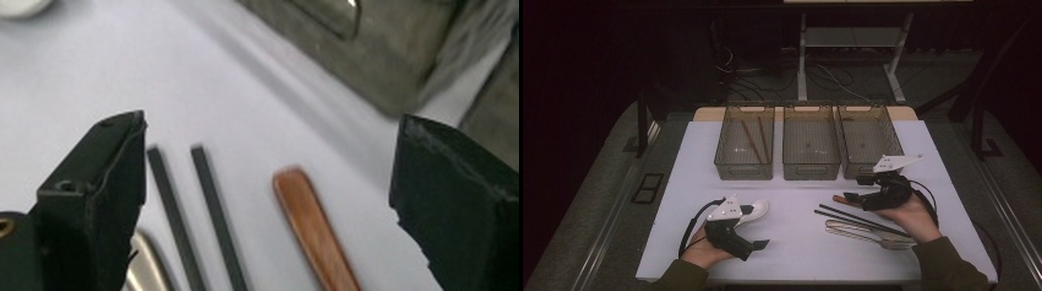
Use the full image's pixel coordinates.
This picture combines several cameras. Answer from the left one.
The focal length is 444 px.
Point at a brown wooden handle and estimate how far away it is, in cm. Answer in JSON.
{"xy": [324, 245], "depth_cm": 17.7}
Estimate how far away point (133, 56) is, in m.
0.255
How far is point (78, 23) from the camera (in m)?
0.277
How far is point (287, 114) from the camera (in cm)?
22.0
